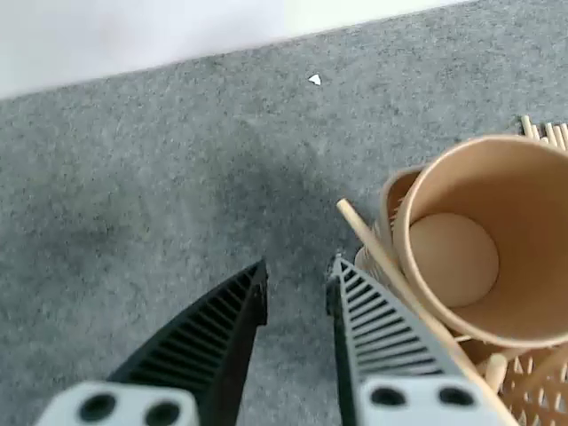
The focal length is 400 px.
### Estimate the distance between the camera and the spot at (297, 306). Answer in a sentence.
The camera is 0.305 m from the spot at (297, 306).

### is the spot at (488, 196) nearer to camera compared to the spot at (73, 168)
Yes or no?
yes

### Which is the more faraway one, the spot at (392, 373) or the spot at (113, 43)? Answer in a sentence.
The spot at (113, 43) is the farther one.

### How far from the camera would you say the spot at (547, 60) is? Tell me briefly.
Estimated at 0.344 m.

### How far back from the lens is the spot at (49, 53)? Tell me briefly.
0.331 m, roughly.

